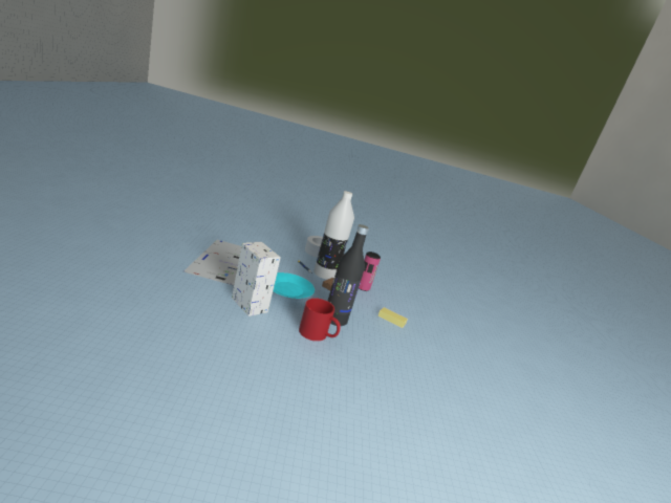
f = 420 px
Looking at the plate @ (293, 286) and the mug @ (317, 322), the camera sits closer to the mug.
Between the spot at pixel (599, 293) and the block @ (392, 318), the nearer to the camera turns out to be the block @ (392, 318).
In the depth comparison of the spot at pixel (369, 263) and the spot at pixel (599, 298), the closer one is the spot at pixel (369, 263).
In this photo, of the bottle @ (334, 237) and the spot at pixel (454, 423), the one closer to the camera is the spot at pixel (454, 423).
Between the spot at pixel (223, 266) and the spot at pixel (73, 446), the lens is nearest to the spot at pixel (73, 446).
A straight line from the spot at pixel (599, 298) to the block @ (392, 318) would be 137 cm long.
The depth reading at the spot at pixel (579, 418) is 111 cm.
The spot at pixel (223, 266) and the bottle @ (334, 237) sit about 38 cm from each other.
